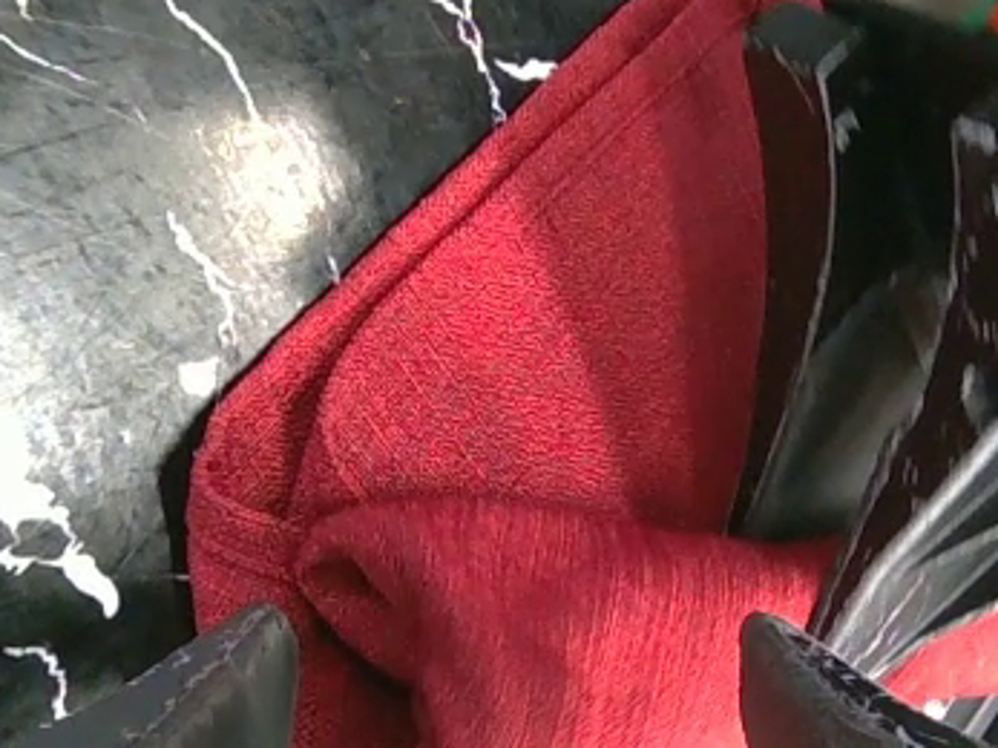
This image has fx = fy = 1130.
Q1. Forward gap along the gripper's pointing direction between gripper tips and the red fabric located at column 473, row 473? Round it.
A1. 2 inches forward.

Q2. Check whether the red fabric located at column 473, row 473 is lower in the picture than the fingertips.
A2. No.

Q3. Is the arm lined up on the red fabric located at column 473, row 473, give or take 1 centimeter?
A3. no

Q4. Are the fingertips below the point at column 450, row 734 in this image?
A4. No.

